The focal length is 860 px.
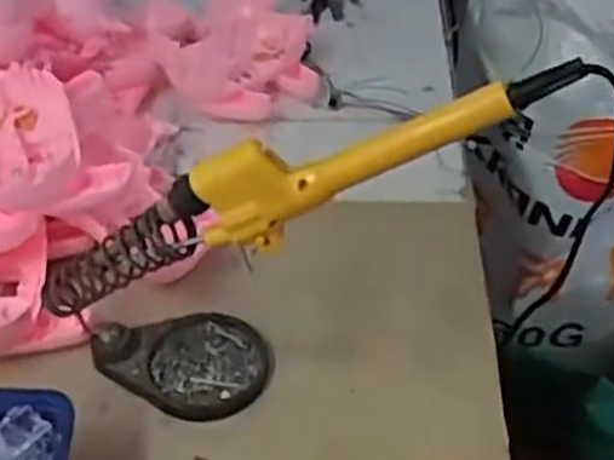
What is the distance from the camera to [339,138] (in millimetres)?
638

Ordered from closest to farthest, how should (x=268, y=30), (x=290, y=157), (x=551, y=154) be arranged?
1. (x=290, y=157)
2. (x=268, y=30)
3. (x=551, y=154)

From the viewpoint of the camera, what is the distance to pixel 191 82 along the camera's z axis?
64.6 cm

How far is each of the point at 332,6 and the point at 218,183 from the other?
43.0 centimetres

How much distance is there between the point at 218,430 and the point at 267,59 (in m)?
0.329

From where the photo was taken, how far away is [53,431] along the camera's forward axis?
0.380 metres

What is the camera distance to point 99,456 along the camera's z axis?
423 millimetres

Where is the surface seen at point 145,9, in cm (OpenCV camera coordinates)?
(-13.5, -18.5, 72.0)

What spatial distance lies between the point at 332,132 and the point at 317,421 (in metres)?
0.253

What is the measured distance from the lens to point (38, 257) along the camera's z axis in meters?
0.503

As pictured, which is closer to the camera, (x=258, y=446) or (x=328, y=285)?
(x=258, y=446)

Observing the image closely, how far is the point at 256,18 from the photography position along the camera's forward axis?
718 millimetres

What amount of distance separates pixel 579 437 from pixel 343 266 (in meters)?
0.512

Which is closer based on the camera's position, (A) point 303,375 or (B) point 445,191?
(A) point 303,375

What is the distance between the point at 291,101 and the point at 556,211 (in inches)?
12.08

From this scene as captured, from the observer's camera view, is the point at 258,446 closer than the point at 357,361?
Yes

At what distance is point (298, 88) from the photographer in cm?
65.3

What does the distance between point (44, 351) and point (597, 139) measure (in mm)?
510

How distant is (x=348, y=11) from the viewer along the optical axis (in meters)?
0.761

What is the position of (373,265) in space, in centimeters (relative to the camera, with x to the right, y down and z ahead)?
(3.9, 2.1, 50.3)

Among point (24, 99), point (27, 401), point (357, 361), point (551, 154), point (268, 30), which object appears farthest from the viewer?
point (551, 154)

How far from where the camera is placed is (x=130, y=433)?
0.436 meters

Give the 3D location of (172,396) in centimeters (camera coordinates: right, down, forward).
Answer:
(-7.0, 8.7, 45.0)
